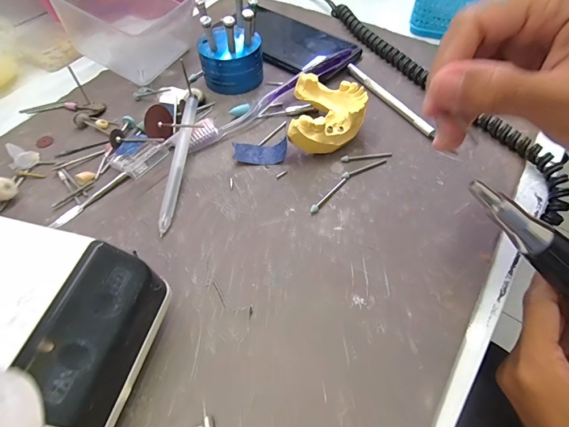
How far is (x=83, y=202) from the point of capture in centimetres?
26.0

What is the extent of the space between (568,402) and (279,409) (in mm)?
154

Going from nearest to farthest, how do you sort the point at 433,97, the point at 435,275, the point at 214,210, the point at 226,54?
1. the point at 433,97
2. the point at 435,275
3. the point at 214,210
4. the point at 226,54

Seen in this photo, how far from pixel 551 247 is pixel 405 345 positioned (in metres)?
0.093

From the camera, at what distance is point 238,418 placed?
6.98 inches

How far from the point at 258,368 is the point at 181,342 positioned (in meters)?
0.047

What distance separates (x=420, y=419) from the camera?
17.6 cm

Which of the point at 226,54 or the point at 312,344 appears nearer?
the point at 312,344

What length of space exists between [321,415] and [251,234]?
11.7 cm

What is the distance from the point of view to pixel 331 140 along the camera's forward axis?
0.269m

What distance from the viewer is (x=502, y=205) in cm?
17.8

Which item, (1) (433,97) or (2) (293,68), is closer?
(1) (433,97)

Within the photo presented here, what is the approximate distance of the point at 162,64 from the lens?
0.342 metres

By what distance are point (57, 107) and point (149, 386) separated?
0.905 feet

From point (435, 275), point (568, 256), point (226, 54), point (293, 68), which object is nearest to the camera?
point (568, 256)

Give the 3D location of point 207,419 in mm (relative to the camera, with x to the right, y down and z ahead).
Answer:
(-39, 104, 174)

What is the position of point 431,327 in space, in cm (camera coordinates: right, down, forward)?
(8.5, 6.6, 20.0)

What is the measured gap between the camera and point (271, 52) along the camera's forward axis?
0.364m

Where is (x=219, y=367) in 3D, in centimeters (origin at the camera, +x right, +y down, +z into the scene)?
(-3.6, 8.5, 19.1)

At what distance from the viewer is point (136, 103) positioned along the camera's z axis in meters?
0.328

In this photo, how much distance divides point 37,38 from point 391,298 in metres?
0.424

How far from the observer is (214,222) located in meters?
0.247

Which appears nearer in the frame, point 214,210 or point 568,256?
point 568,256
